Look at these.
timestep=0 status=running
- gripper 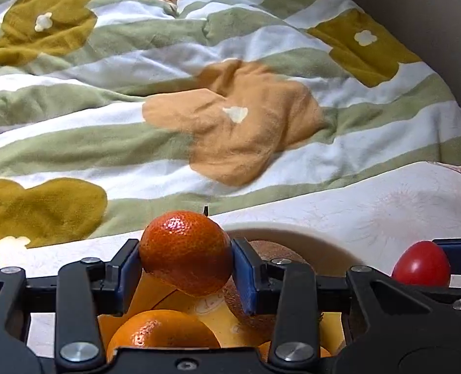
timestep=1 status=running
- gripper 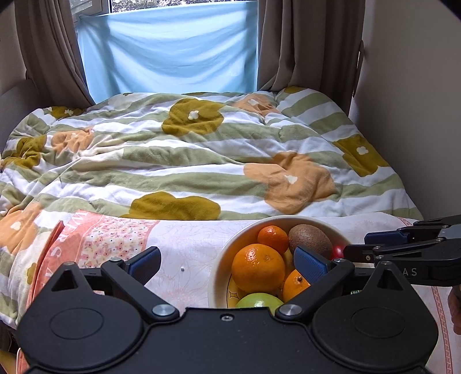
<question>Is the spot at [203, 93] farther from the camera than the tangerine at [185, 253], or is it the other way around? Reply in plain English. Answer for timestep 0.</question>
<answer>The farther one is the spot at [203, 93].</answer>
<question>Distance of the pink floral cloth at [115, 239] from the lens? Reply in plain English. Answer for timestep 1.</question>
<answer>That's 11.3 in.</answer>
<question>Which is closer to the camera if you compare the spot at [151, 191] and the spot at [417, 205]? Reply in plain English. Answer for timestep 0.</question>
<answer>The spot at [417, 205] sits closer.</answer>
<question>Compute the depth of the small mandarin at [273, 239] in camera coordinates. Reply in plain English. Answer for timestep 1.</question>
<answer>9.7 in or so.</answer>
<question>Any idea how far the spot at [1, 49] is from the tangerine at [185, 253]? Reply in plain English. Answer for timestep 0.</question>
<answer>I'd say 29.6 in.</answer>
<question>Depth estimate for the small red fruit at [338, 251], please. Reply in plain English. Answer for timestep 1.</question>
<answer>About 9.4 in from the camera.</answer>
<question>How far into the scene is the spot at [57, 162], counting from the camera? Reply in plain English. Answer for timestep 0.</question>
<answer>19.5 in or so.</answer>
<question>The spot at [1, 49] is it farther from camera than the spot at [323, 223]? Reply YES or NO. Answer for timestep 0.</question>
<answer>YES</answer>
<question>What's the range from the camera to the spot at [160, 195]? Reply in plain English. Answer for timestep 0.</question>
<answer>The depth is 18.5 in.</answer>
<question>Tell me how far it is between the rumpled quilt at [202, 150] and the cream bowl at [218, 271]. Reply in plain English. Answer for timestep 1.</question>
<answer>My estimate is 21.7 in.</answer>
